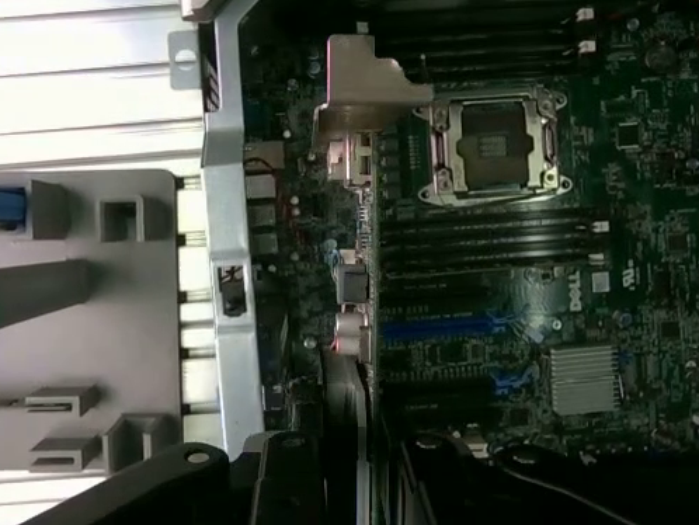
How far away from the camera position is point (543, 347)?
37.9 centimetres

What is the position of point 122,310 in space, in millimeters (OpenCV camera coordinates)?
(-157, 33, 374)

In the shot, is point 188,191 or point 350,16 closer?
point 350,16

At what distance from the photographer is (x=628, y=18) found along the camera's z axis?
1.203ft

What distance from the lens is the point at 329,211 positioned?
0.36 metres

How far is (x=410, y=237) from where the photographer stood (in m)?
0.37

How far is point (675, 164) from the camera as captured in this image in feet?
1.23

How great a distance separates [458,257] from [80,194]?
0.852ft

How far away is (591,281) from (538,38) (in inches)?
6.46

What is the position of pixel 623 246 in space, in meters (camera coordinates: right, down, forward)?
(0.183, -0.011, 0.378)

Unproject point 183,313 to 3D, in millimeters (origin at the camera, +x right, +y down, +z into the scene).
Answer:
(-116, 36, 381)

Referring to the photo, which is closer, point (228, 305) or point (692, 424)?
point (228, 305)

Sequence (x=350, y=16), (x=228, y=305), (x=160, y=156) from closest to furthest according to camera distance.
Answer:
(x=228, y=305)
(x=350, y=16)
(x=160, y=156)

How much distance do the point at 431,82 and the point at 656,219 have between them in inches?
6.94

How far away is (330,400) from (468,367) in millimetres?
250

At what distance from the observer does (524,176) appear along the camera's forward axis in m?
0.37

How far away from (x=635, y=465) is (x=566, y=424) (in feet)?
0.18

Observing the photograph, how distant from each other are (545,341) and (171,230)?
0.864 feet

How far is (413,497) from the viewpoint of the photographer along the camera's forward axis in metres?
0.10

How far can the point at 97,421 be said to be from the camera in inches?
14.85

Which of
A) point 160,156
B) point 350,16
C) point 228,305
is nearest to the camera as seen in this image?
point 228,305

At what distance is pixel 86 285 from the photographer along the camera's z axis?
0.37 metres

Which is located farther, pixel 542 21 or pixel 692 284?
pixel 692 284
